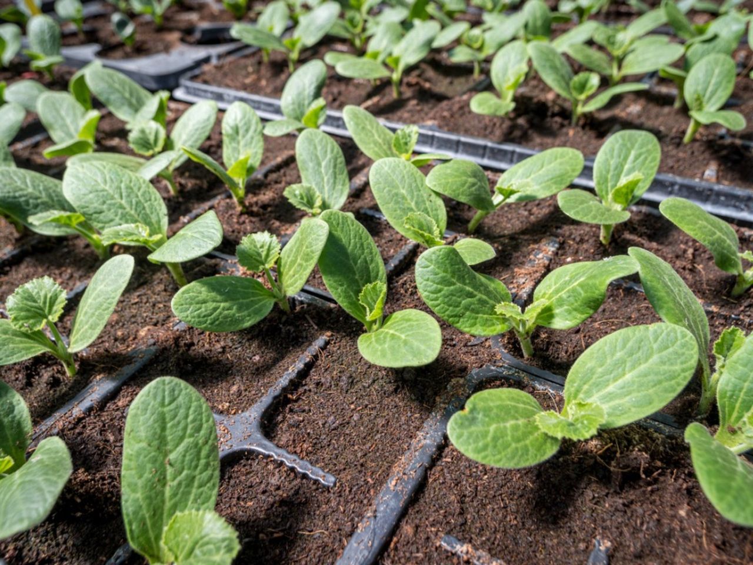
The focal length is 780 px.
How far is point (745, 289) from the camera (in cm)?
33.7
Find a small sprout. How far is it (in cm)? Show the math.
Location: (585, 393)
Edges: (459, 449), (693, 348)
Apparent span = √((693 − 459)² + (449 − 348)²) = 255 px
True span ≈ 8.1 cm
Depth = focal length × true span ÷ apparent span = 780 × 8.1 ÷ 255 = 24.8 cm
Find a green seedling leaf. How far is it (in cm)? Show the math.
Location: (633, 371)
Edges: (565, 400), (696, 346)
Apparent span = √((696 − 565)² + (400 − 346)²) = 142 px
True span ≈ 4.6 cm
Depth = focal length × true span ÷ apparent span = 780 × 4.6 ÷ 142 = 25.3 cm
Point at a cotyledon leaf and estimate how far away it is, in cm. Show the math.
Location: (502, 429)
Edges: (450, 418), (559, 444)
Apparent span = √((559 − 450)² + (444 − 418)²) = 112 px
True span ≈ 3.5 cm
Depth = focal length × true span ÷ apparent span = 780 × 3.5 ÷ 112 = 24.4 cm
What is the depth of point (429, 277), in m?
0.272
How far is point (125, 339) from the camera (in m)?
0.335
